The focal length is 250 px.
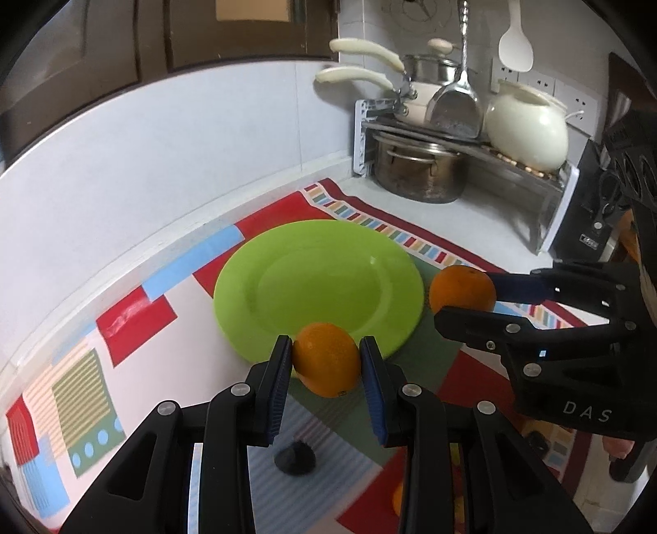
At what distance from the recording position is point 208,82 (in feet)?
0.706

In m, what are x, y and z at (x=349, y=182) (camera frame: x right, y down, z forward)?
(0.048, -0.193, 0.480)

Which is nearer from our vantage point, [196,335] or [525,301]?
[525,301]

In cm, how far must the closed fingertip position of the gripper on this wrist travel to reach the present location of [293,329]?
10.9

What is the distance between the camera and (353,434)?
0.168 m

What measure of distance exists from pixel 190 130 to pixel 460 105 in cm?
39.3

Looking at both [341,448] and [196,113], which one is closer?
[341,448]

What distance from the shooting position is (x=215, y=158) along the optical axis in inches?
11.32

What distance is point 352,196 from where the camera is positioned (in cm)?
42.1

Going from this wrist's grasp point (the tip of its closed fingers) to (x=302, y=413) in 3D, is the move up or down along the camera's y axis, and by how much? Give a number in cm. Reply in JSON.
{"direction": "down", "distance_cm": 7.3}

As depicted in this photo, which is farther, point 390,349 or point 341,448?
point 390,349

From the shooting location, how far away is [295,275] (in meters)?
0.287

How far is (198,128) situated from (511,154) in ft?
1.445

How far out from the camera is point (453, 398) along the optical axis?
0.182m

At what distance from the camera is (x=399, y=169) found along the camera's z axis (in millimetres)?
401

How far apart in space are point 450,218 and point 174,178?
1.390 feet

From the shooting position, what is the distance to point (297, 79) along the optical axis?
301mm

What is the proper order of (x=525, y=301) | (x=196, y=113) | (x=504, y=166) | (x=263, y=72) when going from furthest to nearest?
(x=504, y=166) > (x=263, y=72) > (x=196, y=113) > (x=525, y=301)

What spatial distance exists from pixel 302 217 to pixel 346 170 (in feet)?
0.589

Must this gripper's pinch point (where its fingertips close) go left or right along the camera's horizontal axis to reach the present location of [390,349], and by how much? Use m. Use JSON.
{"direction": "right", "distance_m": 0.054}

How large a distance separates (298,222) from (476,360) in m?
0.276

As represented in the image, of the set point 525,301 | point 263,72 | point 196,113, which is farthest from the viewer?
point 263,72

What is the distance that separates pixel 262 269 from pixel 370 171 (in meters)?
0.344

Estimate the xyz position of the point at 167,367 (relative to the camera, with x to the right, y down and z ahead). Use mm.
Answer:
(-158, 89, 205)

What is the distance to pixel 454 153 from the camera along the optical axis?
0.342 metres

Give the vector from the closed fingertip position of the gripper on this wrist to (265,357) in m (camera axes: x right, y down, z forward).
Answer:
(-0.050, 0.031, 0.069)

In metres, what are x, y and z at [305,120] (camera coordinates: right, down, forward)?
(-0.033, -0.264, 0.361)
